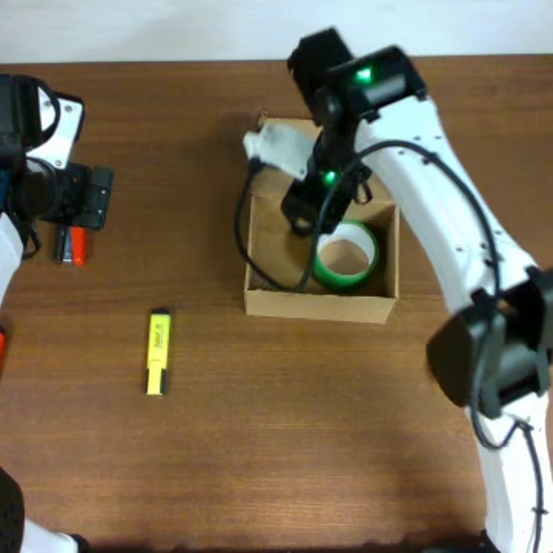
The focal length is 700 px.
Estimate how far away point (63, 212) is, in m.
0.720
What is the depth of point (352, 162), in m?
0.679
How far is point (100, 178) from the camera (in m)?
0.745
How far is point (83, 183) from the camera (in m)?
0.718
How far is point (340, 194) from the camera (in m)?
0.742
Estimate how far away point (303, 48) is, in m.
0.676
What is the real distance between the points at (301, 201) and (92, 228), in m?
0.223
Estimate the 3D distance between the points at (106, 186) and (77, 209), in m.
0.044
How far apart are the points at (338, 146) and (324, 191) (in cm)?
7.8
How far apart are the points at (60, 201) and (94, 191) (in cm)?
3.9
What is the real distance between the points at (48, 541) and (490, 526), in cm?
42.2
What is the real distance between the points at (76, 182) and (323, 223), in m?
0.264
